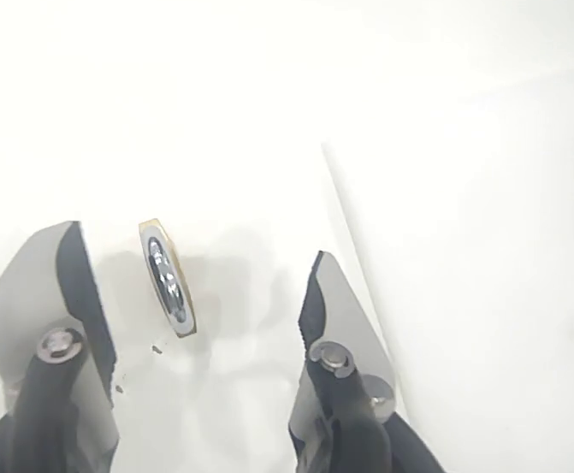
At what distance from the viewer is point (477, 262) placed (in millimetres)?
215

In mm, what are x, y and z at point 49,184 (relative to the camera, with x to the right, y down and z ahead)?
(-103, -24, 164)

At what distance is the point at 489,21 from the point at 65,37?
0.687 feet

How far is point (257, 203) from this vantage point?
0.619ft

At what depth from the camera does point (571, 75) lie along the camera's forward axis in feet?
0.79

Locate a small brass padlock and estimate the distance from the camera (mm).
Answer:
(168,276), 117 mm

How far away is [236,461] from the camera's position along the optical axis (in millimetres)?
176

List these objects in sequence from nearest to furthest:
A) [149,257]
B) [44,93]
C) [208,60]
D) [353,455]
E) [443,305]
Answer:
1. [353,455]
2. [149,257]
3. [44,93]
4. [208,60]
5. [443,305]

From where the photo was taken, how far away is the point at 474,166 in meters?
0.22

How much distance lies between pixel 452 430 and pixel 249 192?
5.90 inches

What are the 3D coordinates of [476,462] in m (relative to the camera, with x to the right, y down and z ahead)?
(0.092, 0.110, 0.207)

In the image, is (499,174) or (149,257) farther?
(499,174)

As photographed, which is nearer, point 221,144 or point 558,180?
point 221,144

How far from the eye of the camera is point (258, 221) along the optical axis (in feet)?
0.62

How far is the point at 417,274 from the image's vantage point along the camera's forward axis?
20.6 centimetres

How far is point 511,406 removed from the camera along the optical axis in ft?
0.70

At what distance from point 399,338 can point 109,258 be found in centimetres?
13.8

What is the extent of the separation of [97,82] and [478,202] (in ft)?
0.62
